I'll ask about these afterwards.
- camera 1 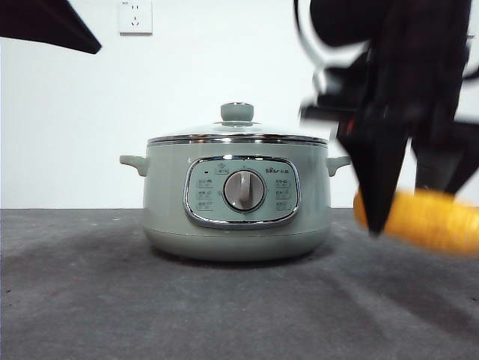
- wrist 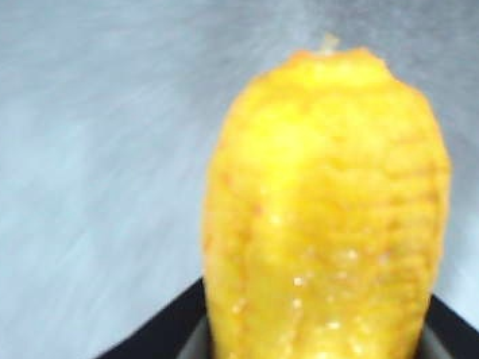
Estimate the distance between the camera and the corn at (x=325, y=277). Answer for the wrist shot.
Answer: 0.088 m
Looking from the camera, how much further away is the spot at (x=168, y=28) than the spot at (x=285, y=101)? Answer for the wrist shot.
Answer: 0.083 m
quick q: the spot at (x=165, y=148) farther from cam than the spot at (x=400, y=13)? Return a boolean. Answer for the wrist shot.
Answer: true
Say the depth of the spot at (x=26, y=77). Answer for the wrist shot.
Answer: 0.186 m
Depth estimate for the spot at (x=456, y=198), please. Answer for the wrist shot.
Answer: 0.177 m
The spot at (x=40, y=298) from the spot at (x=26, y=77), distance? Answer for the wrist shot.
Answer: 0.073 m
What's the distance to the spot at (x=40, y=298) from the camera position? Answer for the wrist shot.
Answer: 0.211 m
